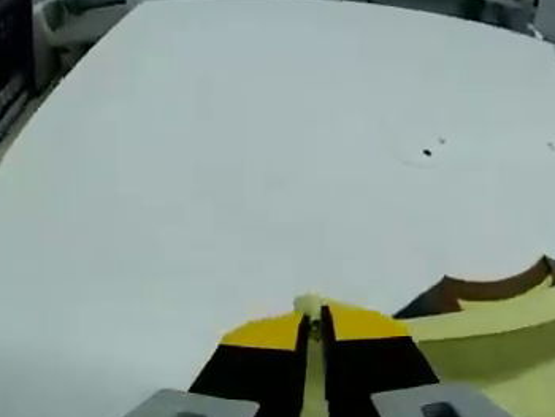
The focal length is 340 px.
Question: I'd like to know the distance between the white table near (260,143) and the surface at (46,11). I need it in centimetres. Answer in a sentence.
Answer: Between the white table near (260,143) and the surface at (46,11), the distance is 189.9cm.

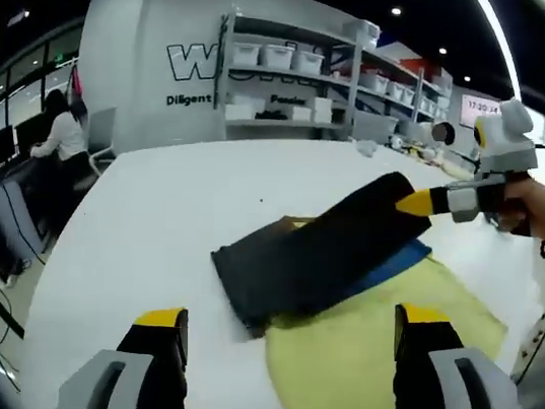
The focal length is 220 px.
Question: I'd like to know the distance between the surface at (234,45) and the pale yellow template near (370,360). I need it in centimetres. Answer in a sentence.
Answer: Between the surface at (234,45) and the pale yellow template near (370,360), the distance is 225.7cm.

